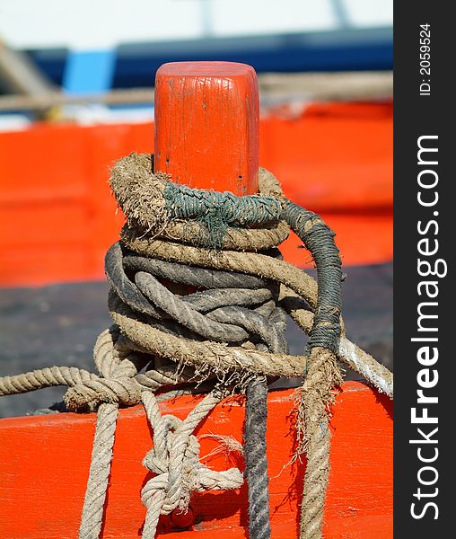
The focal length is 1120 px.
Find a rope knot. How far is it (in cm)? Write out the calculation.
Pixel: (179, 462)
Edge pixels: (153, 535), (209, 393)
Size in the image = sqrt((209 - 153)^2 + (535 - 393)^2) = 153 px
Physical size ≈ 20.0 cm
Depth = focal length * physical size / size in the image = 1120 * 20.0 / 153 = 146.4 cm
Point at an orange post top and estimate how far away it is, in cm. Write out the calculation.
Pixel: (207, 125)
Edge pixels: (194, 62), (223, 190)
Size in the image = sqrt((223 - 194)^2 + (190 - 62)^2) = 131 px
Physical size ≈ 18.0 cm
Depth = focal length * physical size / size in the image = 1120 * 18.0 / 131 = 153.9 cm
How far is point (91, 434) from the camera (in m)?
1.54
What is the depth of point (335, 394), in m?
1.54
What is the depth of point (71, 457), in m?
1.55
